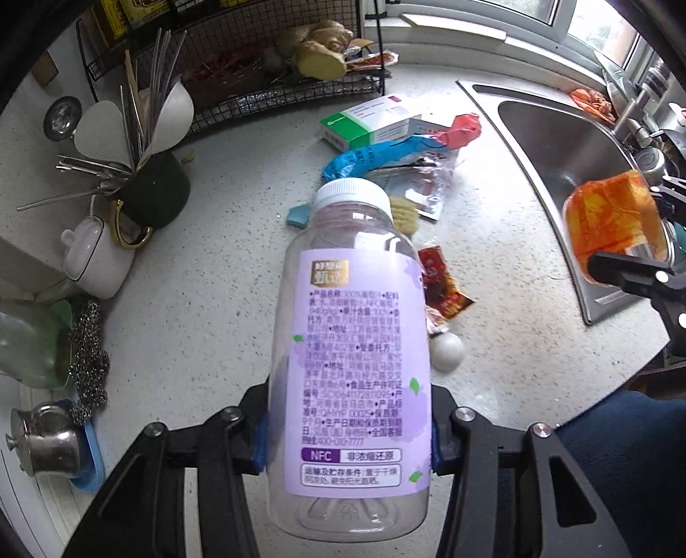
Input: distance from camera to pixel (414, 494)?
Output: 5.9 centimeters
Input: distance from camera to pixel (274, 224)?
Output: 28.5 centimeters
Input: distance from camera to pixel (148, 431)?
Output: 6.1 centimeters
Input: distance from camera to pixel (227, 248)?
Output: 28.0 centimeters
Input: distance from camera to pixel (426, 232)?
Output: 27.0 centimeters
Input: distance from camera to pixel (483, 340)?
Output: 22.8 centimeters
